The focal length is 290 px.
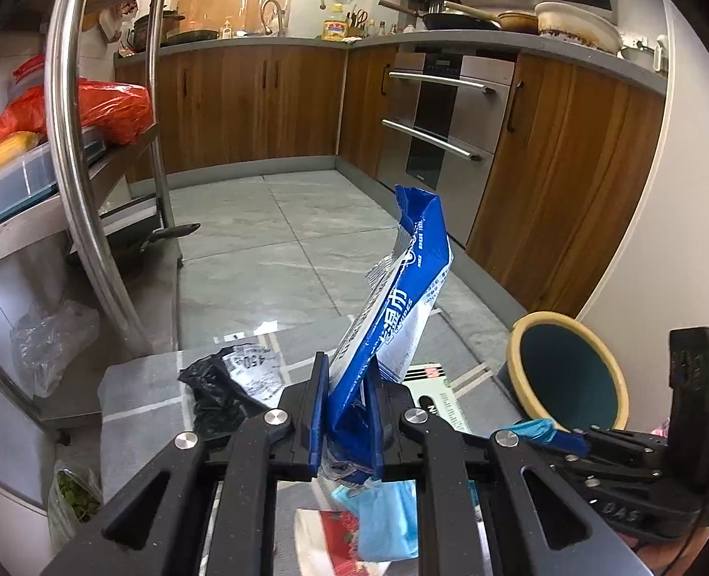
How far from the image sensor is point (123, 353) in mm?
422

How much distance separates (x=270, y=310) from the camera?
730 mm

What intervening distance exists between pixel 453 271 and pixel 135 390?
936 mm

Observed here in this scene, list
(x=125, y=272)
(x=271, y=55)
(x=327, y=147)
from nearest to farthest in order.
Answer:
(x=125, y=272)
(x=271, y=55)
(x=327, y=147)

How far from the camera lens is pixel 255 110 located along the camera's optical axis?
4.034ft

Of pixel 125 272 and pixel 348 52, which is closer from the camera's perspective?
pixel 125 272

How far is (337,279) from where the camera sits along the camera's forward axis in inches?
34.01

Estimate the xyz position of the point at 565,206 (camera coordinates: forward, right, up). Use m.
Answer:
(0.522, 0.487, 0.189)

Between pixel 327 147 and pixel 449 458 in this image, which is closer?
pixel 449 458

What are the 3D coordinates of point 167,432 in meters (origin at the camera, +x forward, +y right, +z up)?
(0.243, -0.205, -0.159)

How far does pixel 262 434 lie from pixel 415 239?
0.098m

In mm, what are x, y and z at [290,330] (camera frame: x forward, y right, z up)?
(390, -87, -58)

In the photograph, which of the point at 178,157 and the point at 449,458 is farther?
the point at 178,157

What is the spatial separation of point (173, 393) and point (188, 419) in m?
0.042

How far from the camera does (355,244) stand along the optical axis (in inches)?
40.33

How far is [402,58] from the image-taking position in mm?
866

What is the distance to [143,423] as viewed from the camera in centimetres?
24.1

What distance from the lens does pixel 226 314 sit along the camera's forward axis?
69.7 cm

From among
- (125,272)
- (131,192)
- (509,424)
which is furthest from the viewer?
(131,192)

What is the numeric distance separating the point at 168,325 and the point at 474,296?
2.791 feet

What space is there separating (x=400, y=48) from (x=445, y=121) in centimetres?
43.3

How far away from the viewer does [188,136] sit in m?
1.154

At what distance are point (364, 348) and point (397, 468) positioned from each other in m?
0.042
